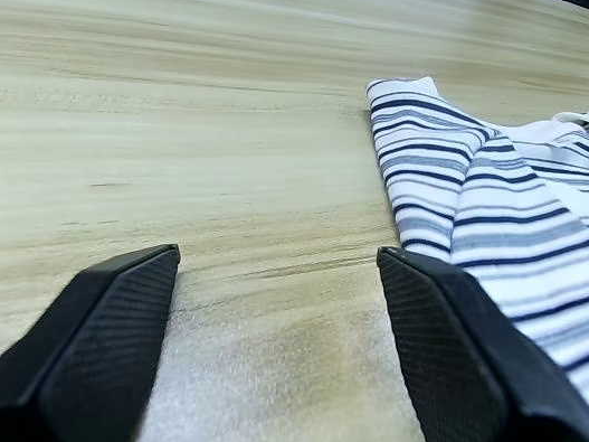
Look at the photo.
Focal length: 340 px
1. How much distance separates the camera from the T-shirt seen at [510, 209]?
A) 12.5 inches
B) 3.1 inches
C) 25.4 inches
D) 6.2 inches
D
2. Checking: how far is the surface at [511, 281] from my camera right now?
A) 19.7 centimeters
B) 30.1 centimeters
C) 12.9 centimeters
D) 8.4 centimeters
C
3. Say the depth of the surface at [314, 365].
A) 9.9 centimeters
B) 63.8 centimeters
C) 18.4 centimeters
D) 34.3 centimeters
A
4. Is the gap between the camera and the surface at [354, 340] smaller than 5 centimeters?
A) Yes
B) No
B
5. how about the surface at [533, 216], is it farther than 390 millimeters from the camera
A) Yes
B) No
B
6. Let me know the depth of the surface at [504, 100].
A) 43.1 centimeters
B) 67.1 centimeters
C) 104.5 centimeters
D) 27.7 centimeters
D
